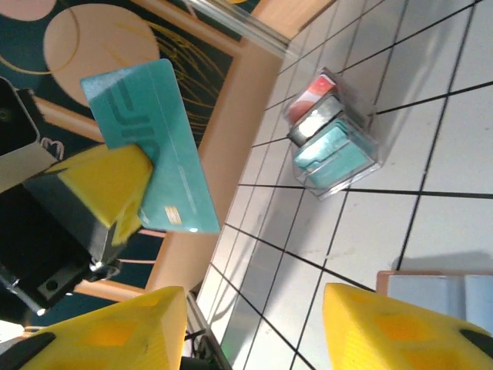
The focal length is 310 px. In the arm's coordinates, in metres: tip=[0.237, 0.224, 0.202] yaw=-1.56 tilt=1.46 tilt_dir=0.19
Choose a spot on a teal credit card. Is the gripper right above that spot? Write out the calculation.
Teal credit card: at (150, 146)
Where the gripper would land: right of the picture
Error right in the picture: about -0.014 m
Error up in the picture: about 0.073 m
Picture right, in the arm's axes = (cos(yaw), sin(yaw)) = (cos(-1.56), sin(-1.56)) = (0.011, -1.000)
Picture up, in the arm's axes = (-sin(yaw), cos(yaw)) = (1.000, 0.011)
Move = error right * picture right + error up * picture up = -0.014 * (0.011, -1.000) + 0.073 * (1.000, 0.011) = (0.073, 0.015) m
New position = tip + move = (0.237, 0.224) + (0.073, 0.015) = (0.310, 0.239) m
Distance to move = sqrt(0.073^2 + 0.015^2) = 0.075 m
Lined up (within 0.02 m)? 0.075 >= 0.02, so no
